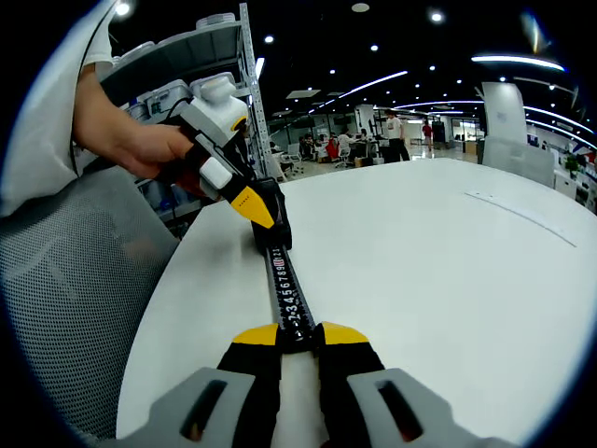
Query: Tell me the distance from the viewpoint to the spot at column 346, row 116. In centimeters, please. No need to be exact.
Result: ~545 cm
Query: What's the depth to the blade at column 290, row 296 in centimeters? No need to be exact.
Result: ~14 cm
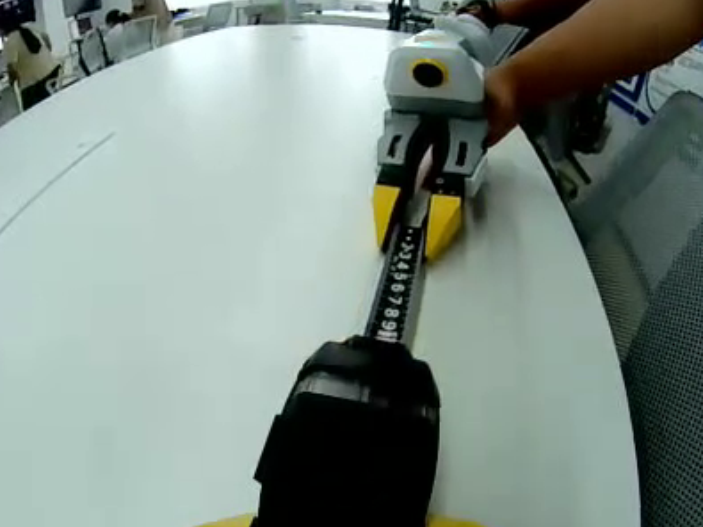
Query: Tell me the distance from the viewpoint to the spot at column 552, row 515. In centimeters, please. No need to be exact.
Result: ~13 cm
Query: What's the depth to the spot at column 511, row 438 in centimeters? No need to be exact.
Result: ~17 cm
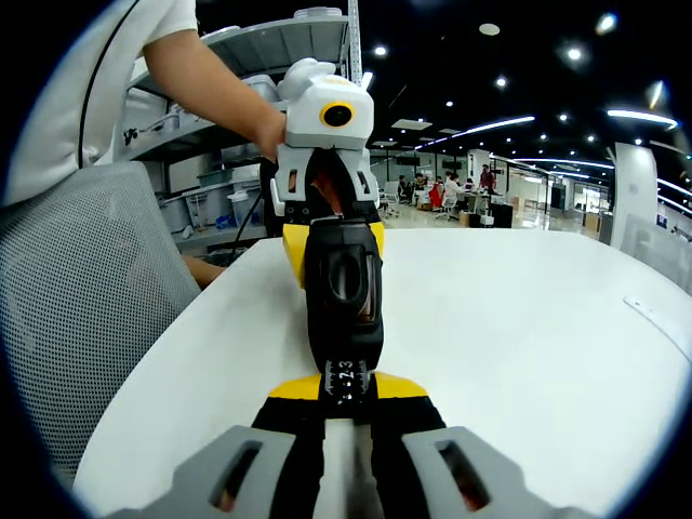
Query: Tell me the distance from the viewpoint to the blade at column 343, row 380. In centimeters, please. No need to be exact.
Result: ~11 cm
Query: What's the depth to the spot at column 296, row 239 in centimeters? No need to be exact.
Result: ~17 cm
